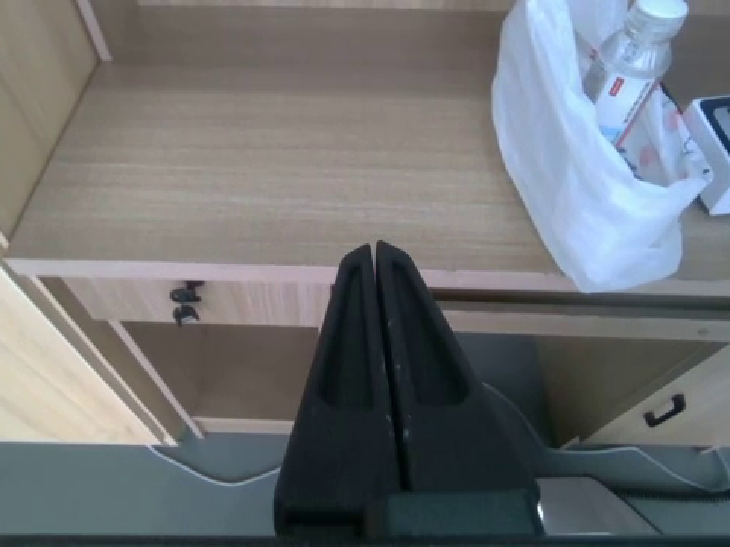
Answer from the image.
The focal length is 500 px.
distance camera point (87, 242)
It's 46.6 centimetres away.
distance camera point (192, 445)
It's 104.3 centimetres away.
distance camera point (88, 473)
It's 98.9 centimetres away.
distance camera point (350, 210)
It's 51.5 centimetres away.
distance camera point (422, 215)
It's 51.9 centimetres away.
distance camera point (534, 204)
It's 50.0 centimetres away.
